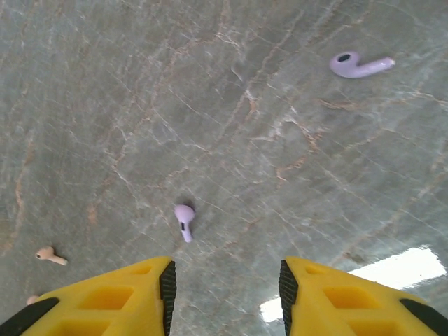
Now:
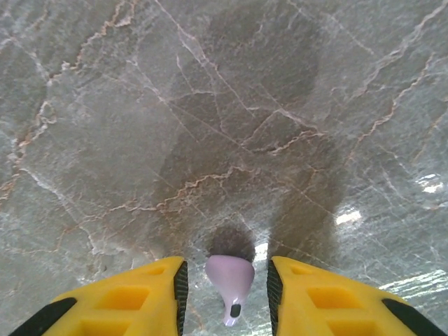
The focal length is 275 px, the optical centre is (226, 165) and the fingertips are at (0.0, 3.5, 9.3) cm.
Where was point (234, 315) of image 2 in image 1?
[182, 228]
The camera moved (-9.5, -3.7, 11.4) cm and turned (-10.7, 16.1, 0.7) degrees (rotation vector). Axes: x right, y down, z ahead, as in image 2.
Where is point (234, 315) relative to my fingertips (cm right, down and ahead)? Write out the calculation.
In image 1: (182, 228)
Lens distortion: small
With the camera's turn undone = (182, 228) rotated by (10.7, -16.1, -0.7) degrees = (99, 179)
Disparity in y = 179 − 315 = -136 px
Pixels from centre = 179 − 165 = 14 px
Depth = (focal length × move down − pixels from centre × move ahead) / disparity = (275 × (-3.7) − 14 × 11.4) / (-136) = (-1017.5 − 159.6) / (-136) = -1177.1 / (-136) = 8.7 cm
Right of the camera = (x − centre x) × depth / focal length = (234 − 226) × 8.7 / 275 = 0.3 cm
Down from the camera = (y − centre y) × depth / focal length = (315 − 165) × 8.7 / 275 = 4.7 cm
Offset = (right, down, depth) − fingertips = (0.3, 4.7, 8.7) − (0.0, 3.5, 9.3) = (0.3, 1.2, -0.6) cm
Between the fingers? yes
